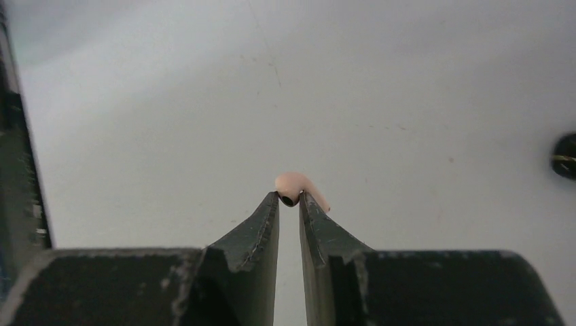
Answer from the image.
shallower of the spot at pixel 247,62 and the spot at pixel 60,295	spot at pixel 60,295
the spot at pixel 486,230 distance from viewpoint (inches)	11
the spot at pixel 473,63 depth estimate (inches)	12
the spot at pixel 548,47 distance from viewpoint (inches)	11
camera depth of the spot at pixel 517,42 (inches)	11
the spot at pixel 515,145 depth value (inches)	11
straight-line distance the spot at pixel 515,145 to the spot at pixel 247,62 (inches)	11
